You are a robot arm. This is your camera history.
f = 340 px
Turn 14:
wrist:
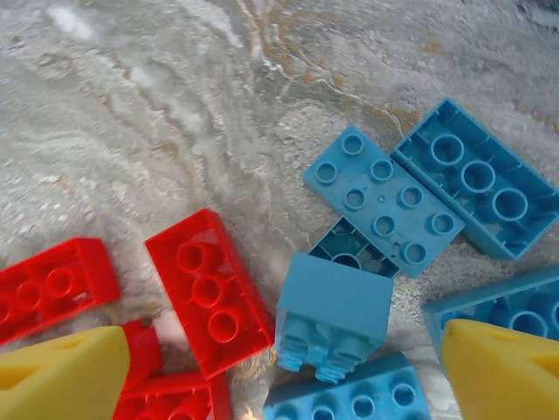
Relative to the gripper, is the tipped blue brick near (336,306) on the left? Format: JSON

{"answer": false}

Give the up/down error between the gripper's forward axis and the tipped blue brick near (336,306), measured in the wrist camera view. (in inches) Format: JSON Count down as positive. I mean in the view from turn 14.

{"down_in": -0.3}

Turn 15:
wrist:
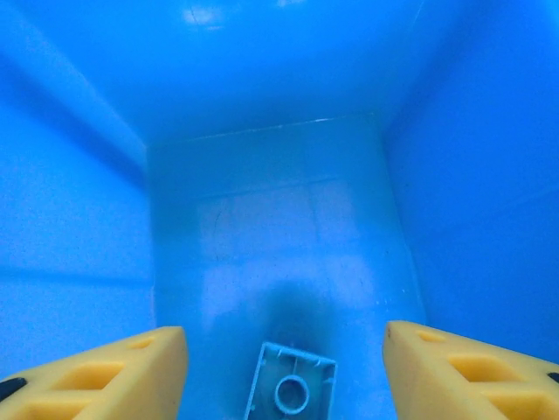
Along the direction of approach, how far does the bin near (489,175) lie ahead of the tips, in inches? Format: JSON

{"answer_in": 0.9}

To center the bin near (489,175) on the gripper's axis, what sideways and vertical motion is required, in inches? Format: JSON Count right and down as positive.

{"right_in": 2.3, "down_in": -1.5}

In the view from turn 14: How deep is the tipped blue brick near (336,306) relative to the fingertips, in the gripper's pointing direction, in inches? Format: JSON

{"answer_in": 0.2}

